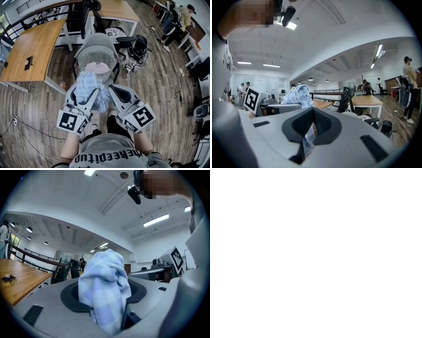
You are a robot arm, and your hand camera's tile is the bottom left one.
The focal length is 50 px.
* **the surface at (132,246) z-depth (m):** 3.08
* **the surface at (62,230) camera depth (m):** 3.27
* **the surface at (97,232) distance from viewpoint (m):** 1.65
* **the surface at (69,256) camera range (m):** 5.12
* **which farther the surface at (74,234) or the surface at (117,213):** surface at (74,234)
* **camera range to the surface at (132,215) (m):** 1.84
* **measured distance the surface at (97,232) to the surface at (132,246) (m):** 2.56
